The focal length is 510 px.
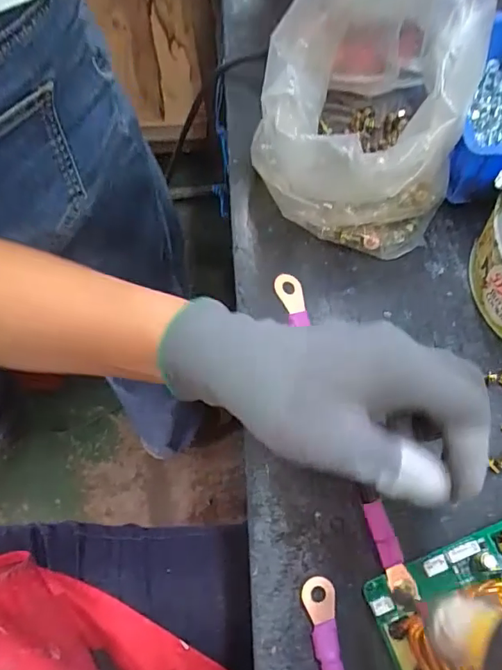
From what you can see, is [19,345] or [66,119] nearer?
[19,345]

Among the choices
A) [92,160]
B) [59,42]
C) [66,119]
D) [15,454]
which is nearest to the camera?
[59,42]

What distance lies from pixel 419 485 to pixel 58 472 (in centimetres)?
101.6

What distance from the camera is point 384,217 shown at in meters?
0.36

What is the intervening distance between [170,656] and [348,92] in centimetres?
46.0

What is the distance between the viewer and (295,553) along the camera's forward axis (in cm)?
27.9

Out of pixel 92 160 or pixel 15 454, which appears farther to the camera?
pixel 15 454

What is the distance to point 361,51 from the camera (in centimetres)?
39.0

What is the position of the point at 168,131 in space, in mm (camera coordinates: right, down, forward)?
(-201, -506, 1338)

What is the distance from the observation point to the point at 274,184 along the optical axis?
0.38 metres

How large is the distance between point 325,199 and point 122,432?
893 millimetres

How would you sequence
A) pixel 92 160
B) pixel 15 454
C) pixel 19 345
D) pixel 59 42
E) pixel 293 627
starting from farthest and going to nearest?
1. pixel 15 454
2. pixel 92 160
3. pixel 59 42
4. pixel 19 345
5. pixel 293 627

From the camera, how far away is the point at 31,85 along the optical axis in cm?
33.6

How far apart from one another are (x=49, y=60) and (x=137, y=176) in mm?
158

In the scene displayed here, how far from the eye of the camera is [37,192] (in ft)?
1.31

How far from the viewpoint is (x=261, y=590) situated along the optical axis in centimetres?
27.1

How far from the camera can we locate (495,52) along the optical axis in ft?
1.42

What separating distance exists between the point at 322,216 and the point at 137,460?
2.799 feet

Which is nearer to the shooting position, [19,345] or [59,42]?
[19,345]

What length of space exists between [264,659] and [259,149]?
1.056 ft

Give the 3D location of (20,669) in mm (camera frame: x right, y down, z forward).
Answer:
(-113, 165, 246)

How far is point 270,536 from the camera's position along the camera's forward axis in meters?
0.28

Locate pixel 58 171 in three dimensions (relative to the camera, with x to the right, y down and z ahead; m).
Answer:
(-0.144, -0.122, 0.405)
